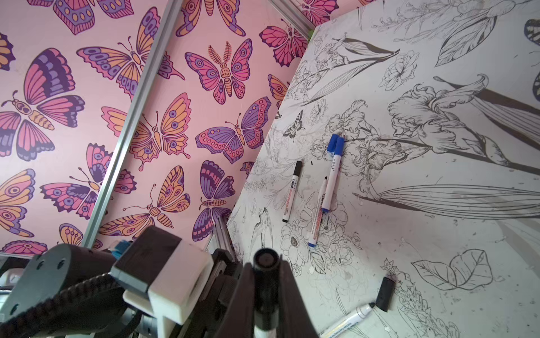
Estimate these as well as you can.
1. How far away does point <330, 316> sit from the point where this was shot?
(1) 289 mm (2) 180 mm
1
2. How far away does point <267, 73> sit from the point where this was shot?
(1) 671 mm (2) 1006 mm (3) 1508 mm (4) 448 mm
1
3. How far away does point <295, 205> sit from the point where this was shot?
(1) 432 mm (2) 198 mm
1
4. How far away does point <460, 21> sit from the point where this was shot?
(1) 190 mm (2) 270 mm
2
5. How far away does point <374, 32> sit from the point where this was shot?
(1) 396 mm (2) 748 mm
1
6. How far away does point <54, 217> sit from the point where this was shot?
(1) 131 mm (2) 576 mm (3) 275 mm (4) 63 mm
2
